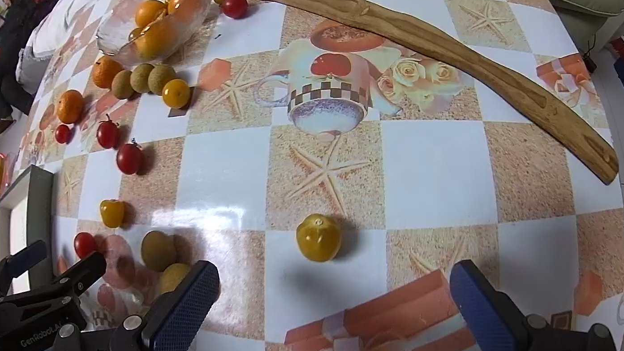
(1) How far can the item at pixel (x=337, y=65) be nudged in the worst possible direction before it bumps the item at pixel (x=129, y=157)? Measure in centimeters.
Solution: 13.4
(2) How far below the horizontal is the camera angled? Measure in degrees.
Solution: 71
